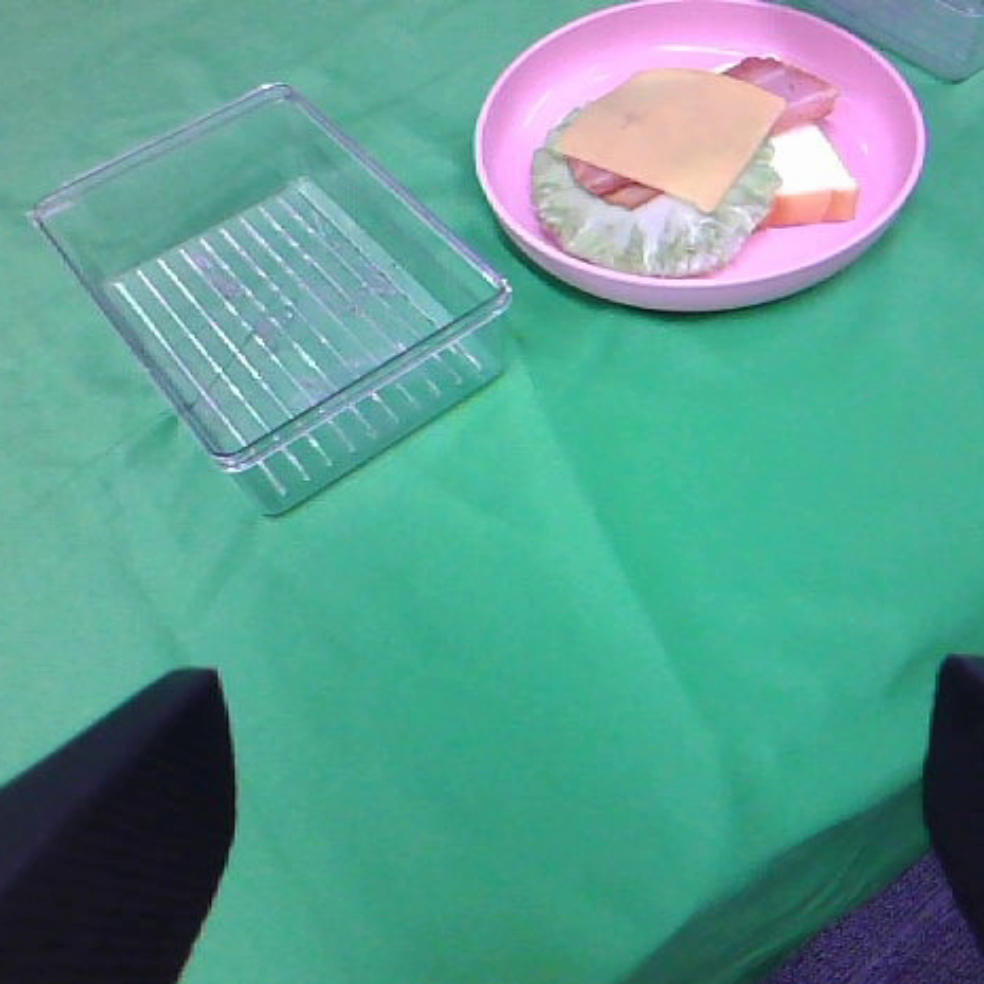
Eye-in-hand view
Laterally, the bacon strip @ (807, 94) lies away from the gripper tips by 12 centimetres to the right.
From the viewpoint of this photo, the bacon strip @ (807, 94) is 50 centimetres away.
In the end effector frame, the vertical misalignment between the approach axis and the bacon strip @ (807, 94) is 6 centimetres up.
